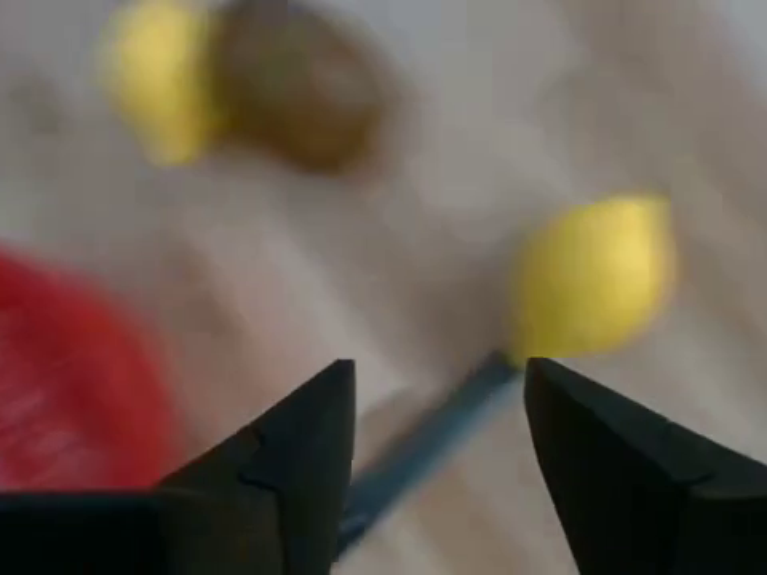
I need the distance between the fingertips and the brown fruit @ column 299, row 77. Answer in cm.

about 10.7 cm

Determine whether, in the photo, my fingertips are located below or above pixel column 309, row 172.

below

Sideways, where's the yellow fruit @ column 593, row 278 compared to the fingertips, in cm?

right: 4.6 cm

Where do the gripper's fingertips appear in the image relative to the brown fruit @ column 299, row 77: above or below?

below

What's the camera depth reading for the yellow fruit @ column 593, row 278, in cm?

about 15.2 cm

